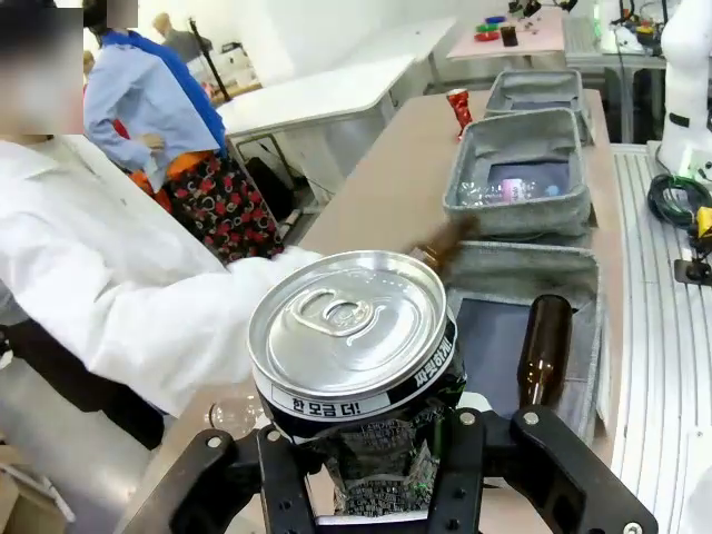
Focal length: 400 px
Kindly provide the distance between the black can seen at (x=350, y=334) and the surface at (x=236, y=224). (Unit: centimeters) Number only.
162.8
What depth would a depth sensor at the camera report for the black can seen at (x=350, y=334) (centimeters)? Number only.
10.1
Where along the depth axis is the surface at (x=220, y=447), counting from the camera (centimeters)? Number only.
9.5
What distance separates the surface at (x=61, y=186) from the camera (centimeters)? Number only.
47.5
